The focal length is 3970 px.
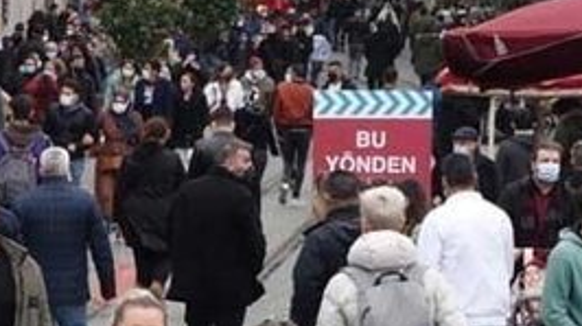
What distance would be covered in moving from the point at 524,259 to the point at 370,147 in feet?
6.41

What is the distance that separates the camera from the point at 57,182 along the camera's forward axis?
2098cm

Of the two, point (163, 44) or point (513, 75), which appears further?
point (163, 44)

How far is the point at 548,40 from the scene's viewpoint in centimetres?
2346

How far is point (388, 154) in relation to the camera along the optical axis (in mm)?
24538

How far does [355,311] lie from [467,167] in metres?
4.56

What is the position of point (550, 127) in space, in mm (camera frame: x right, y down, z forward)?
(2227, -301, 34112)

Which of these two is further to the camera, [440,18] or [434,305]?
[440,18]

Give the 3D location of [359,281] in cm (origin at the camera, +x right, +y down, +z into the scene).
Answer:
(26, 44, 1480)

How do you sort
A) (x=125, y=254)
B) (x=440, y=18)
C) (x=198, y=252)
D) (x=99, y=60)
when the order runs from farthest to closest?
(x=440, y=18), (x=99, y=60), (x=125, y=254), (x=198, y=252)

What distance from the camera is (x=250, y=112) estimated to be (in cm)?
4173

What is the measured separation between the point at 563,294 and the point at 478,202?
2405mm

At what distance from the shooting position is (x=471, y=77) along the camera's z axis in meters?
24.6

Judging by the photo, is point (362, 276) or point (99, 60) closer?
point (362, 276)

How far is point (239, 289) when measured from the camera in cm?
2157

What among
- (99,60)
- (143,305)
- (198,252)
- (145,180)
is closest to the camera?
(143,305)

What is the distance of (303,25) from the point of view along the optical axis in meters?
74.2

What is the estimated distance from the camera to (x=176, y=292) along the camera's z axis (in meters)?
21.6

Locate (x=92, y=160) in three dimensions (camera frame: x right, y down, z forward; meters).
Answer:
(-1.91, -0.02, 38.34)

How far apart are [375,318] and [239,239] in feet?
22.8

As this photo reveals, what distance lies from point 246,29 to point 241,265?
51691 millimetres

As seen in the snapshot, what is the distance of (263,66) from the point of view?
58.3 meters

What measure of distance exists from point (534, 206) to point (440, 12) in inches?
2103
